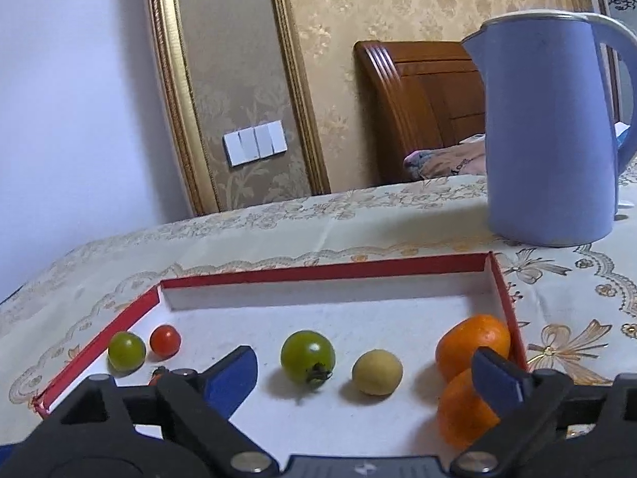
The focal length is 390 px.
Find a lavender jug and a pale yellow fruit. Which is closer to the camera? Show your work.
Lavender jug: at (557, 161), depth ≈ 32.4 cm
Pale yellow fruit: at (376, 372), depth ≈ 20.9 cm
Depths: 20.9 < 32.4
Answer: pale yellow fruit
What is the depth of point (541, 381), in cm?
8.6
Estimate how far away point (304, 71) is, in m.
1.031
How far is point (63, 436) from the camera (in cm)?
5.0
